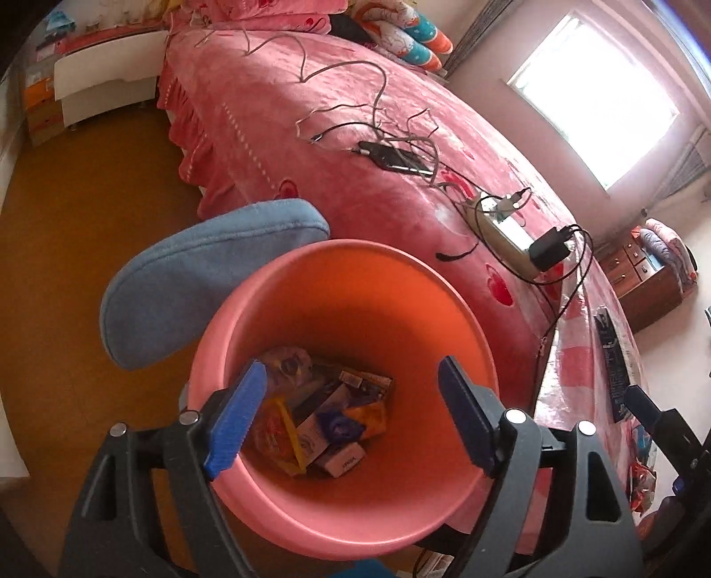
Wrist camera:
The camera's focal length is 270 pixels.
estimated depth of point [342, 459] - 27 cm.
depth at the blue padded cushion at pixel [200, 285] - 19 cm.
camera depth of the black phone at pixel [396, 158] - 38 cm.
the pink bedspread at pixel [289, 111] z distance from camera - 36 cm.
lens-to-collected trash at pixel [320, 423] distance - 29 cm.
